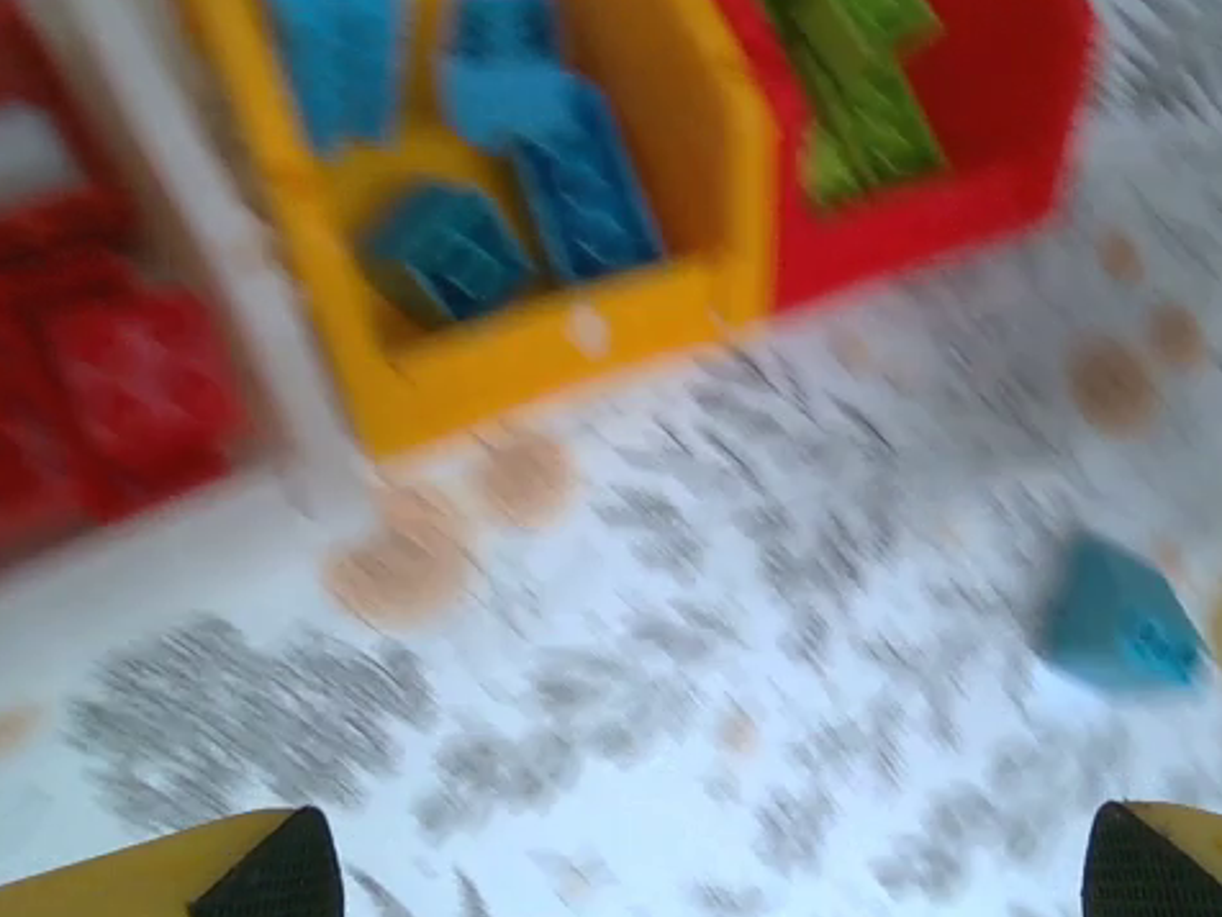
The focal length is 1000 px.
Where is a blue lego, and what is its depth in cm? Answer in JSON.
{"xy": [1120, 628], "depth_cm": 30.3}
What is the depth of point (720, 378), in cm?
32.1
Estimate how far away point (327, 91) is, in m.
0.26
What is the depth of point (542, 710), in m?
0.28
